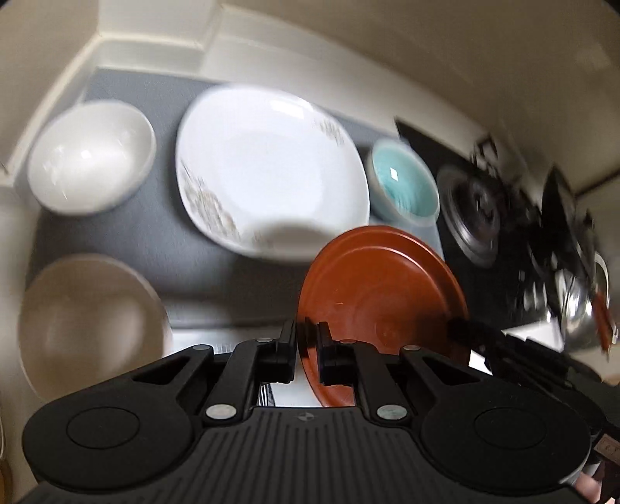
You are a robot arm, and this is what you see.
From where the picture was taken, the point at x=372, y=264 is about 7.3 in away.
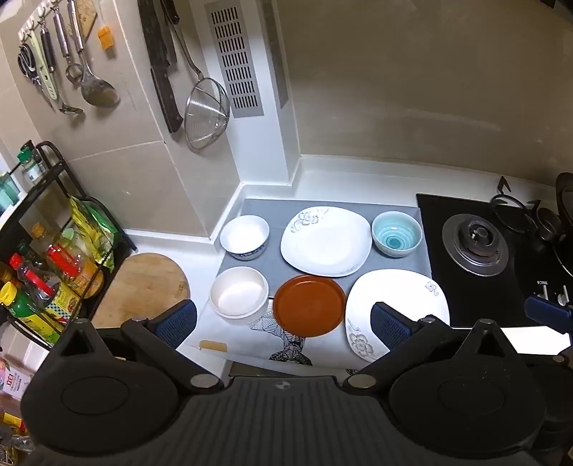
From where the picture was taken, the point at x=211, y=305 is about 20.9 in away.
